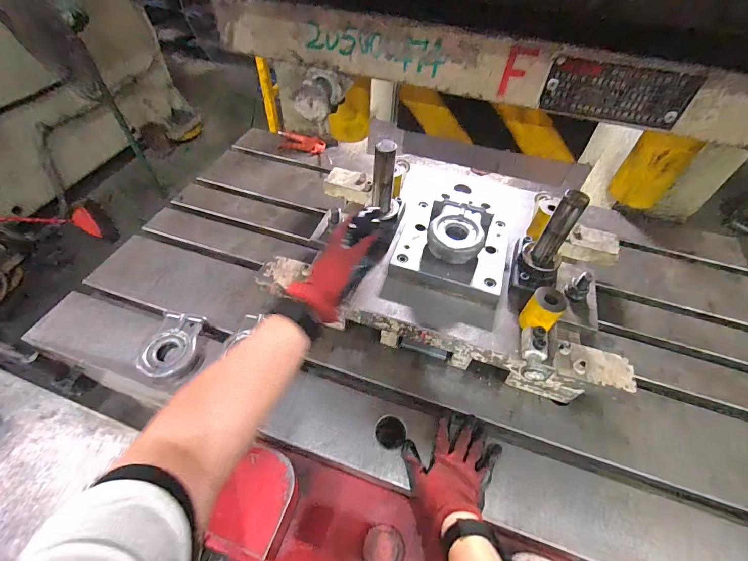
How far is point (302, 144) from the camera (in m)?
1.071
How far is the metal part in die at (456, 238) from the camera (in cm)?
65.7
